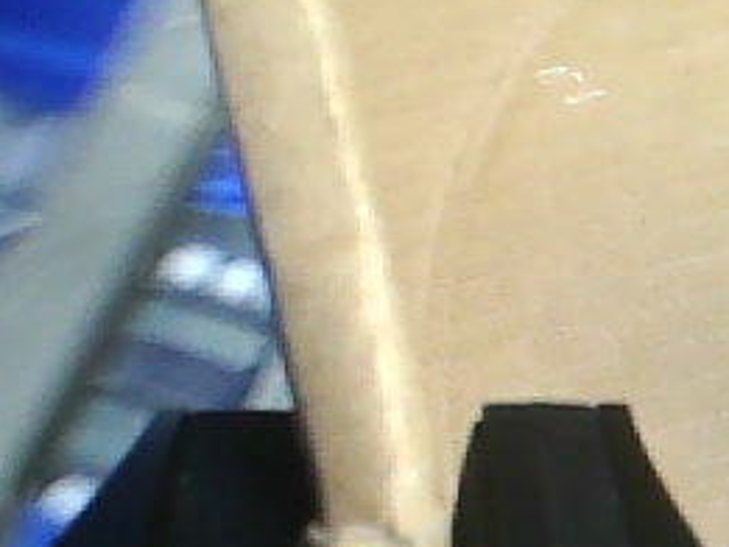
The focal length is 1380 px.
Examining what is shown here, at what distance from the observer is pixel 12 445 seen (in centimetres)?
35.6

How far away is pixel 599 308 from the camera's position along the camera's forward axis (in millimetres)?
284

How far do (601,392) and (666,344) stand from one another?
17 millimetres

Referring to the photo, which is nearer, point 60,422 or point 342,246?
point 342,246

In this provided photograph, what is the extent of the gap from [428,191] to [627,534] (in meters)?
0.197

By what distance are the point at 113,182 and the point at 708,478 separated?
182 mm

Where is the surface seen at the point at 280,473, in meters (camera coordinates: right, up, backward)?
(-0.006, -0.014, -0.099)

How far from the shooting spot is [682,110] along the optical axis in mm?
295

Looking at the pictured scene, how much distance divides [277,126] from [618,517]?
34 mm

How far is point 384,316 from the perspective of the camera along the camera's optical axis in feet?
0.300

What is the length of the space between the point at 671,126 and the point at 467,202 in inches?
1.88

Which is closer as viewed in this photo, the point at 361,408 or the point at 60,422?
the point at 361,408

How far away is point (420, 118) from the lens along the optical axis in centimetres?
29.2

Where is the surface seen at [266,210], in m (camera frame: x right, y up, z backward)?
(-0.006, 0.004, -0.092)

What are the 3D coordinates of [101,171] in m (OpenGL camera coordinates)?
(-0.073, 0.028, -0.383)

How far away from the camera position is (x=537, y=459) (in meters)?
0.098

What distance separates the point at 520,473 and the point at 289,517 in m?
0.016

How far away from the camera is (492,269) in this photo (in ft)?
0.930

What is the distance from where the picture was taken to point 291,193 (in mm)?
92

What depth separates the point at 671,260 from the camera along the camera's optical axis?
0.286 metres
